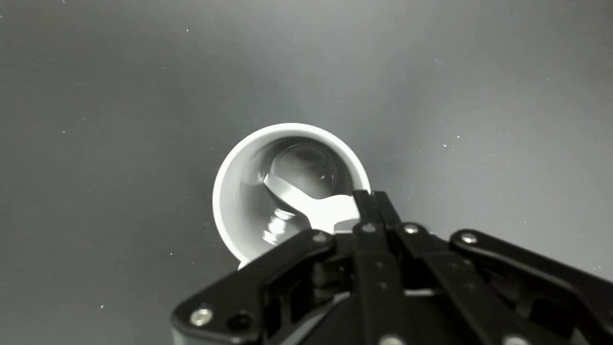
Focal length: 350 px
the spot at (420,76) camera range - 298 millimeters
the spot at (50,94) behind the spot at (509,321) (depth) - 241 millimeters
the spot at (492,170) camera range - 305 millimeters
